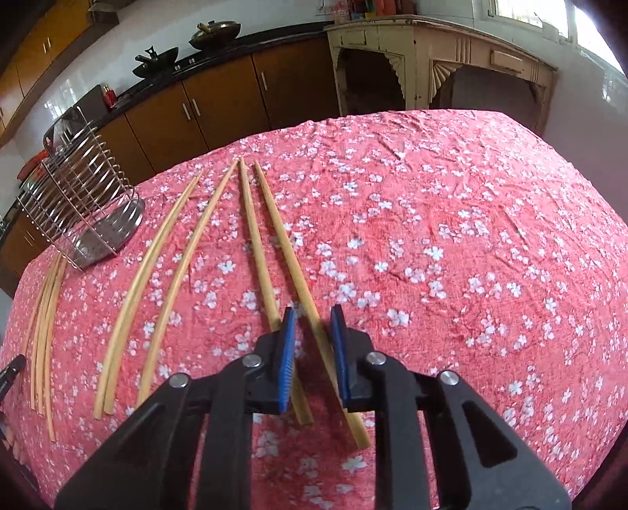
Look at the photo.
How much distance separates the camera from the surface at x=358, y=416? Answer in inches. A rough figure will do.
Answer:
4
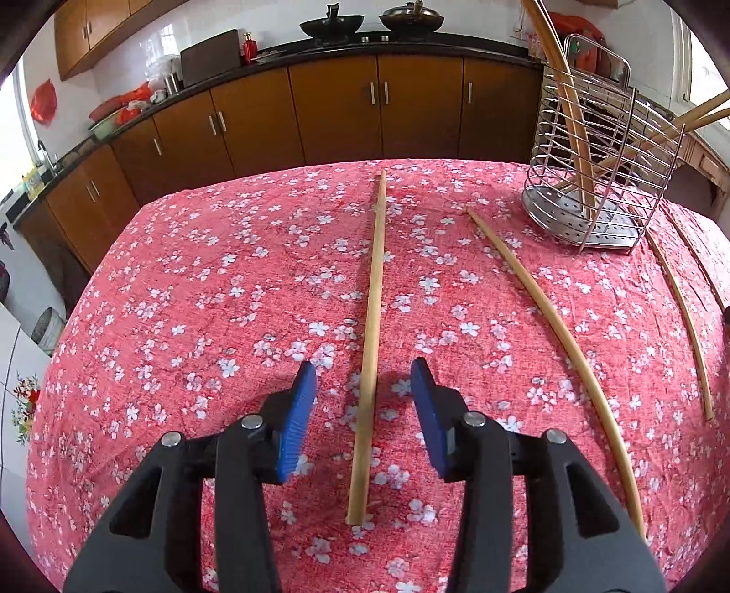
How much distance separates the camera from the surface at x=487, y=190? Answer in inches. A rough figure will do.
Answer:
9
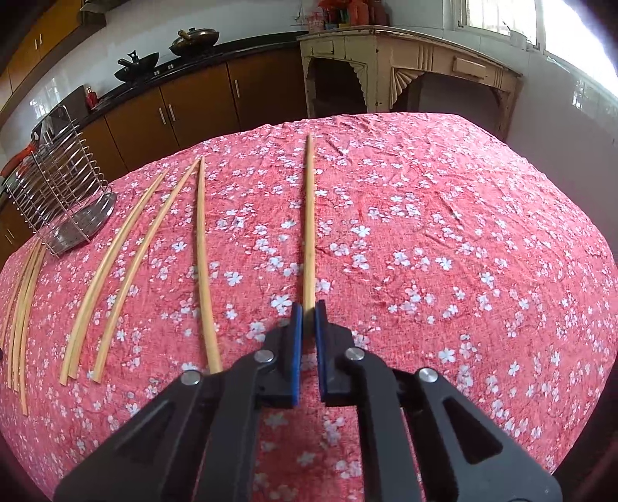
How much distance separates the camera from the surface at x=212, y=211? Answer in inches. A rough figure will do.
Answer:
8
